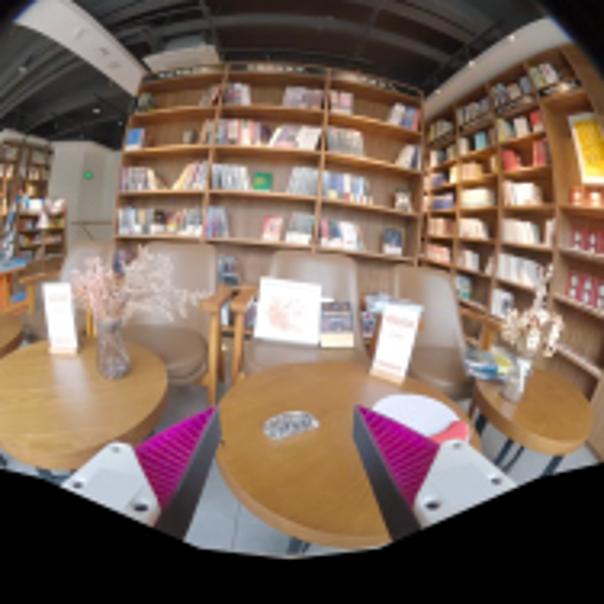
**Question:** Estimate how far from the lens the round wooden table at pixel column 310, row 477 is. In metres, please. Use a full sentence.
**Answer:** The camera sees the round wooden table at pixel column 310, row 477 at a depth of 0.41 m.

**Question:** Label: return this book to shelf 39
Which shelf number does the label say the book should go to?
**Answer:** Shelf 39

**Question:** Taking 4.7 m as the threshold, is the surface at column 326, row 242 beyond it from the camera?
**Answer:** no

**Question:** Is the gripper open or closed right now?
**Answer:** Open

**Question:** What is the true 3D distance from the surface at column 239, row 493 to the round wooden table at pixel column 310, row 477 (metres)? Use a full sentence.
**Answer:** The distance from the surface at column 239, row 493 to the round wooden table at pixel column 310, row 477 is 0.12 m.

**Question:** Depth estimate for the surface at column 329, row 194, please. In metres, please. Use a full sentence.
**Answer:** From the viewpoint of this photo, the surface at column 329, row 194 is 2.11 m away.

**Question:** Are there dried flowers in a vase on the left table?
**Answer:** Yes, there are

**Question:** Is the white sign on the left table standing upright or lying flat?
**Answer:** Standing upright

